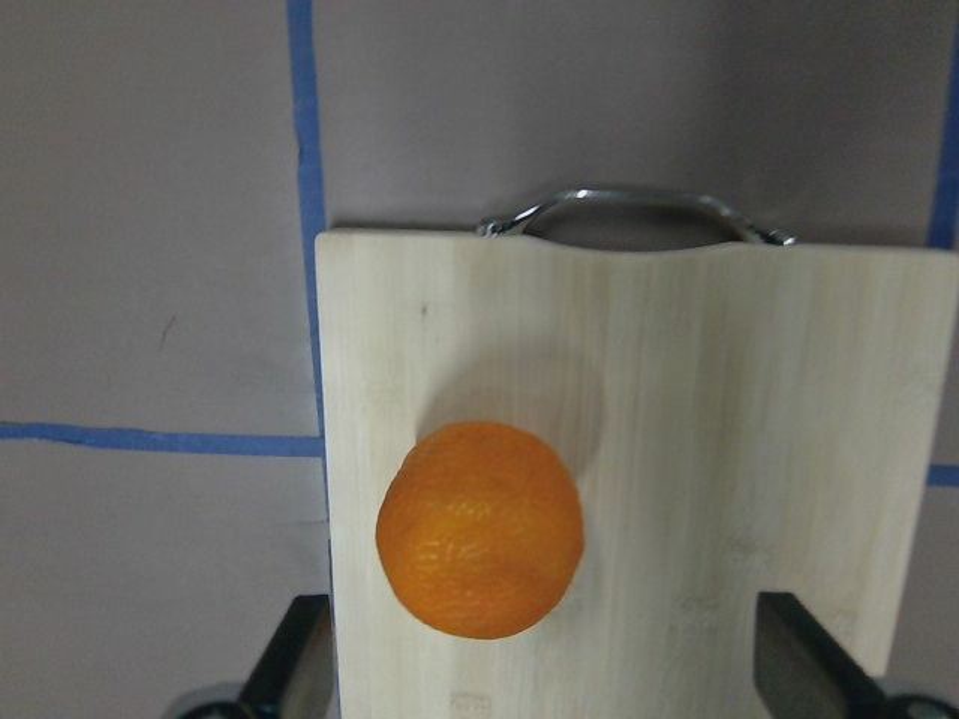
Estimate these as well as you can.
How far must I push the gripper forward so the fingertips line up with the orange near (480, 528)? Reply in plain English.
The along-axis distance from the fingertips to the orange near (480, 528) works out to 6.3 centimetres.
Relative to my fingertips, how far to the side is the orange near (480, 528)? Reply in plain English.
In the left-right direction, the orange near (480, 528) is displaced from the claw by 1.4 centimetres left.
